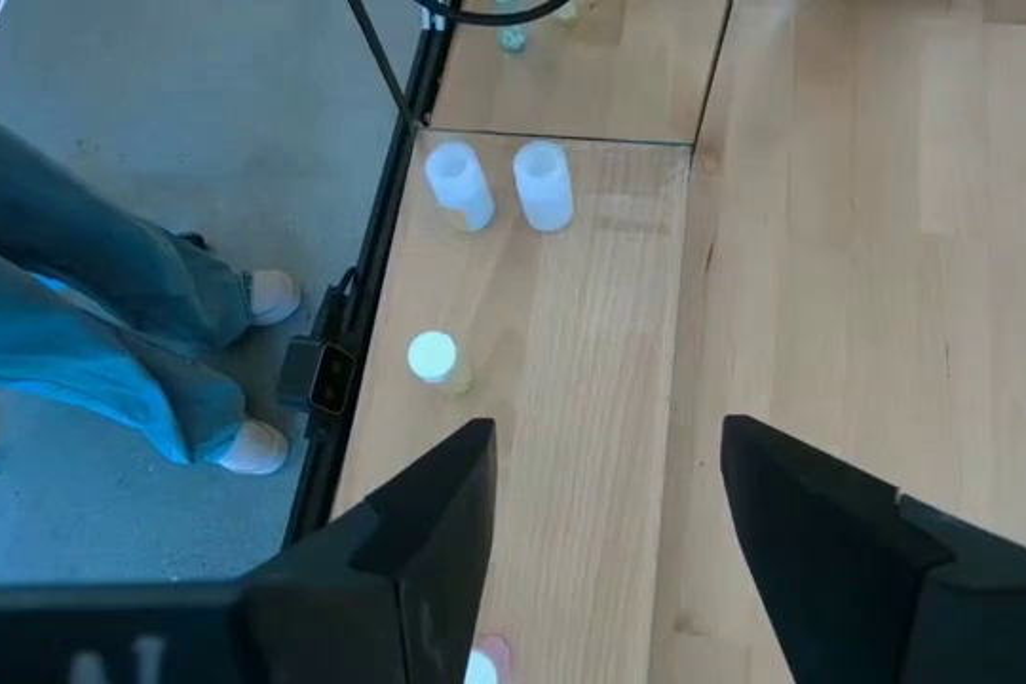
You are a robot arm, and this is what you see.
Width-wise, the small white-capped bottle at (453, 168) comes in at 0.033 m.
